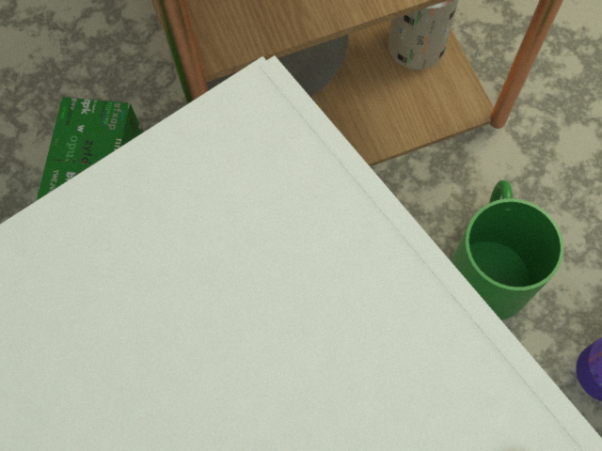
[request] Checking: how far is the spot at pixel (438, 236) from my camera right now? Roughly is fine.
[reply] 82cm
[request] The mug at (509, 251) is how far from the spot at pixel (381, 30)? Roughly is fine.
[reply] 30cm
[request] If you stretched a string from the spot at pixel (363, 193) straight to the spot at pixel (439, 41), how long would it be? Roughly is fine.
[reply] 53cm
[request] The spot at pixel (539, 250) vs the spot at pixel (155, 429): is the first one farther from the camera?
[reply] Yes
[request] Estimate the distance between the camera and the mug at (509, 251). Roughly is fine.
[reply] 81cm
